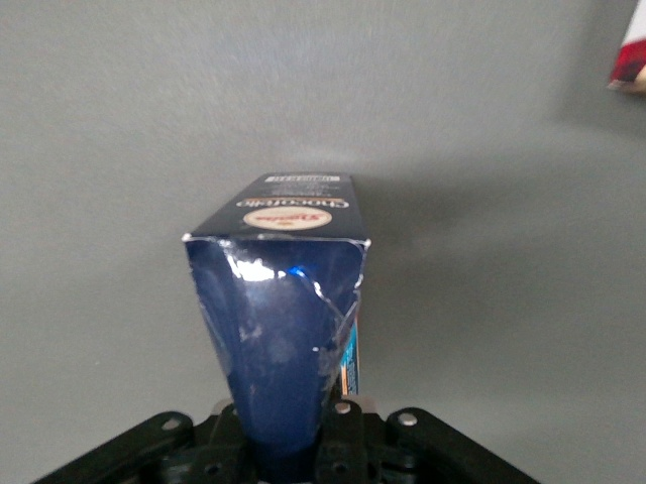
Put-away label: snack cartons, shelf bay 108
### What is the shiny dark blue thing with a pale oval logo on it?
It is a dark blue package shaped like a box.

### Please tell me the depth of pixel (564,348) as seen from the camera. Report lengths in mm. Roughly is fine.
276 millimetres

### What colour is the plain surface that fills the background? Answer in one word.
Grey

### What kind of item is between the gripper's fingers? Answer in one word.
Box

### From where the camera stands, is pixel (616,468) or pixel (303,465) closer?
pixel (303,465)

### Does the camera see the red cookie box seen at (630,55) from a shorter distance than pixel (421,289)? Write 1 for yes and 0 for no.
1

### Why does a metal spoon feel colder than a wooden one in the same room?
Metal conducts heat away faster

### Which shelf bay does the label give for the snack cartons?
The label gives shelf bay 108.

